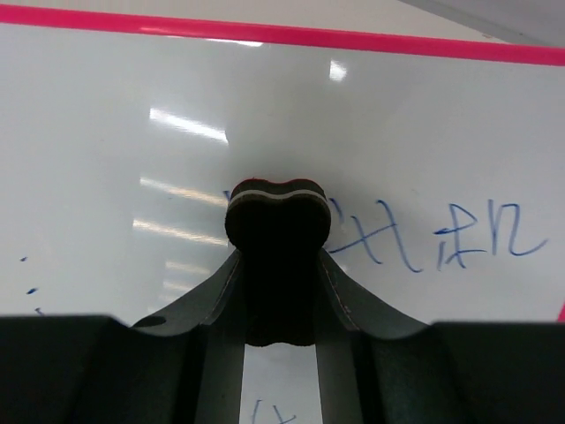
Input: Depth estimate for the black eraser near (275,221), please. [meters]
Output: about 0.129 m
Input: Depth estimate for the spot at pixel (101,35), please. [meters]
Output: about 0.124 m
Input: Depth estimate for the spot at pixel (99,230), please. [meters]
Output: about 0.153 m
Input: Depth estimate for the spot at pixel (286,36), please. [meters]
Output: about 0.125 m
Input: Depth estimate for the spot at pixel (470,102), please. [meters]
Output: about 0.131 m
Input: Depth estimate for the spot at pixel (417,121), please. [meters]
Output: about 0.134 m
